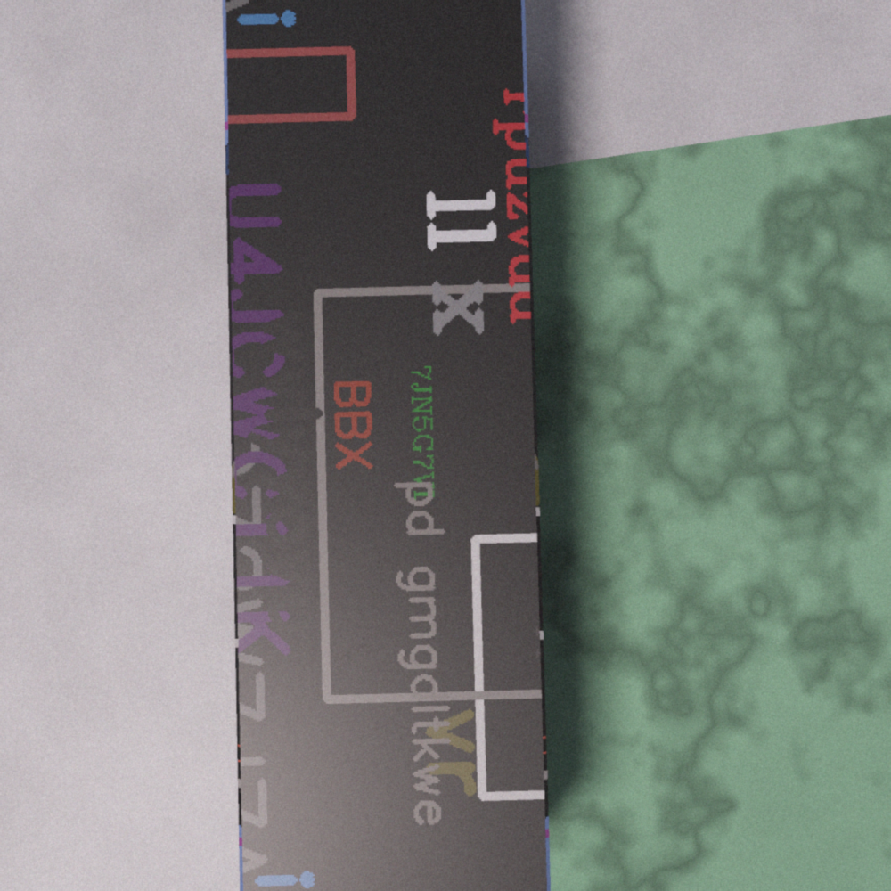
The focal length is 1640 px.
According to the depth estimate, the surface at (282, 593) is 34.6 cm from the camera.
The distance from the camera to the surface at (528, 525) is 34.7 cm.
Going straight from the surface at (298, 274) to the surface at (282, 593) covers 6.8 cm.
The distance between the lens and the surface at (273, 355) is 34.9 cm.
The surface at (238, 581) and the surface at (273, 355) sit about 4.8 cm from each other.
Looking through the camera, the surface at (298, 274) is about 35.0 cm away.
